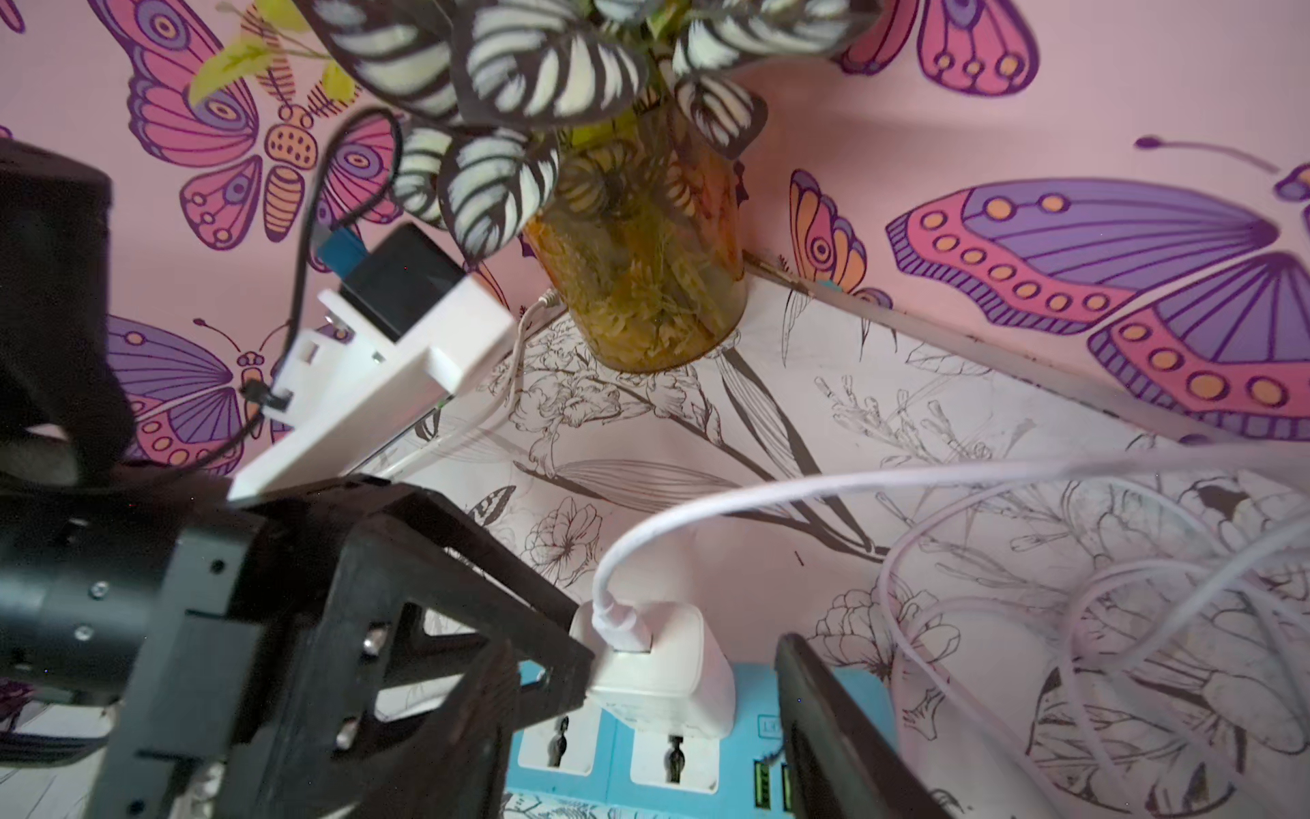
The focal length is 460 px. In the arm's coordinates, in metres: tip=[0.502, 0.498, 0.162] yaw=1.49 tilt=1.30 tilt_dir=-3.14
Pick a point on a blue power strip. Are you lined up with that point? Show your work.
Blue power strip: pixel (757, 695)
Going straight down, the gripper lands at: (732, 778)
Offset right in the picture: about 0.013 m
Offset up in the picture: about 0.023 m
Picture right, in the arm's axes = (cos(yaw), sin(yaw)) = (cos(1.49), sin(1.49)) = (0.081, 0.997)
Picture up, in the arm's axes = (-sin(yaw), cos(yaw)) = (-0.997, 0.081)
Move = offset right * picture right + offset up * picture up = 0.013 * (0.081, 0.997) + 0.023 * (-0.997, 0.081) = (-0.022, 0.015) m
Goal = tip + move = (0.502, 0.498) + (-0.022, 0.015) = (0.480, 0.513) m
Length of the move = sqrt((-0.022)^2 + 0.015^2) = 0.027 m
Lined up (within 0.02 m)? 0.027 >= 0.02, so no
